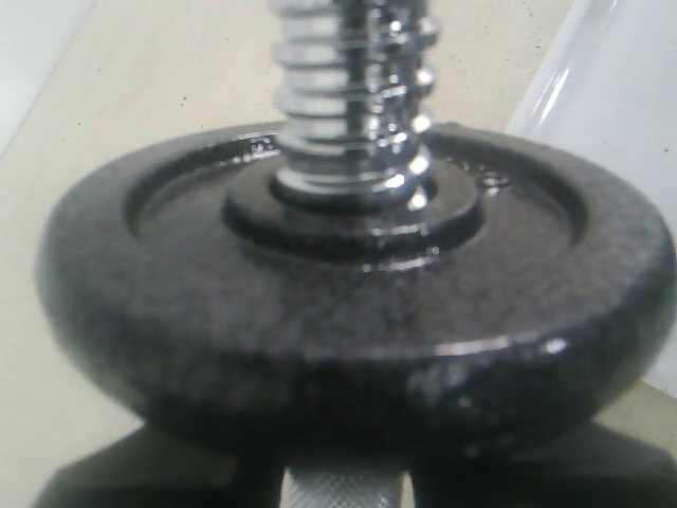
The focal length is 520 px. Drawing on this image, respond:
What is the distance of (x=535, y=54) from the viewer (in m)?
0.269

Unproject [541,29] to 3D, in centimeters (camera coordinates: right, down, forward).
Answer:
(10.6, -10.4, 27.2)

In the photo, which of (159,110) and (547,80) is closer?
(547,80)

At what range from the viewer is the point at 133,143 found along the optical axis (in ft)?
1.292

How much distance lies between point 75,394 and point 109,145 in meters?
0.185

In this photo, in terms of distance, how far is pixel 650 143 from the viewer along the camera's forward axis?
22.9 cm

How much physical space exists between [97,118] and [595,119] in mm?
363

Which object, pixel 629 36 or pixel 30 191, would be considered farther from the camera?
pixel 30 191

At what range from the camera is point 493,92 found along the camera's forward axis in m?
0.273

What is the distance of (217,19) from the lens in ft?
1.302

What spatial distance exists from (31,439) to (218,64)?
0.929ft

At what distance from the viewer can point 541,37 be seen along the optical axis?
0.271 meters

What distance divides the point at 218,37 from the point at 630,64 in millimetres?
275

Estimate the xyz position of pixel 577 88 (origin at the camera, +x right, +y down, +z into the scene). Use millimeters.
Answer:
(115, -68, 252)

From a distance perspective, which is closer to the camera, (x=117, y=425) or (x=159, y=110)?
(x=117, y=425)

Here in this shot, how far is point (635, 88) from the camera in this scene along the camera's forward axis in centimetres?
23.9

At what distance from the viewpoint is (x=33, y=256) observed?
40.4cm
